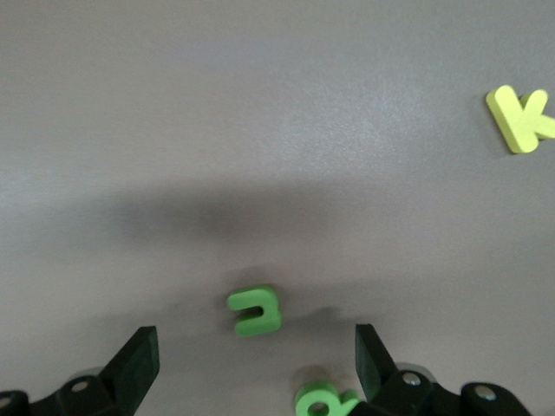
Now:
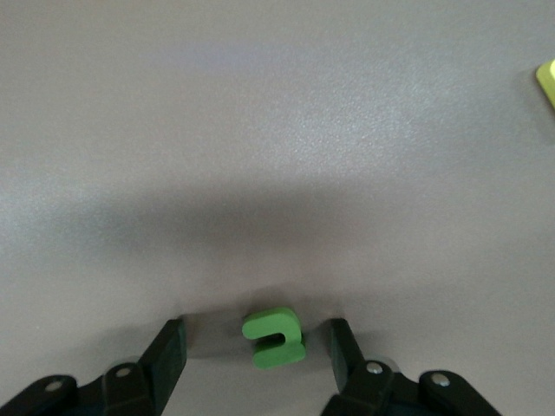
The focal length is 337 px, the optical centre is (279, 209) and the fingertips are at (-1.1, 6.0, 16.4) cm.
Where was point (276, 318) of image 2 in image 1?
[257, 293]
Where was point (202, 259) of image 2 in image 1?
[194, 243]
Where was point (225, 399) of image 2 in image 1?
[209, 362]
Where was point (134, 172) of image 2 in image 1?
[140, 163]
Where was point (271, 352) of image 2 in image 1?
[251, 322]
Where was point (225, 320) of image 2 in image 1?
[212, 294]
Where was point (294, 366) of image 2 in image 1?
[270, 334]
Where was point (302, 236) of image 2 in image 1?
[283, 224]
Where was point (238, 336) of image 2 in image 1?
[223, 308]
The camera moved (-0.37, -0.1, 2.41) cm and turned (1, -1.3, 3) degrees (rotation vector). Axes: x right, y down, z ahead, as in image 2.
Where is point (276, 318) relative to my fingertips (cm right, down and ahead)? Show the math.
Same point in image 1: (257, 293)
Lens distortion: small
With the camera's turn undone = (257, 293) rotated by (-1, 1.3, -3) degrees = (269, 300)
Shift in y = 300 − 318 = -18 px
Pixels from centre = 300 − 209 = 91 px
Depth = (focal length × move down − pixels from centre × move ahead) / shift = (337 × (-0.1) − 91 × 2.41) / (-18) = (-33.7 − 219.31) / (-18) = -253.01 / (-18) = 14.1 cm
Right of the camera = (x − centre x) × depth / focal length = (276 − 279) × 14.1 / 337 = -0.1 cm
Down from the camera = (y − centre y) × depth / focal length = (318 − 209) × 14.1 / 337 = 4.6 cm
Offset = (right, down, depth) − fingertips = (-0.1, 4.6, 14.1) − (-1.1, 6.0, 16.4) = (1.0, -1.4, -2.3) cm
Would closing now pinch that exact spot? maybe
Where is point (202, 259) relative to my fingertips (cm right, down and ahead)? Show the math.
Same point in image 1: (194, 243)
Lens distortion: small
With the camera's turn undone = (194, 243) rotated by (-1, 1.3, -3) degrees = (204, 253)
Shift in y = 253 − 259 = -6 px, too small to triangulate
Depth ≈ 14.8 cm
Right of the camera = (x − centre x) × depth / focal length = (202 − 279) × 14.8 / 337 = -3.4 cm
Down from the camera = (y − centre y) × depth / focal length = (259 − 209) × 14.8 / 337 = 2.2 cm
Offset = (right, down, depth) − fingertips = (-3.4, 2.2, 14.8) − (-1.1, 6.0, 16.4) = (-2.3, -3.8, -1.6) cm
Would closing now pinch that exact spot? no
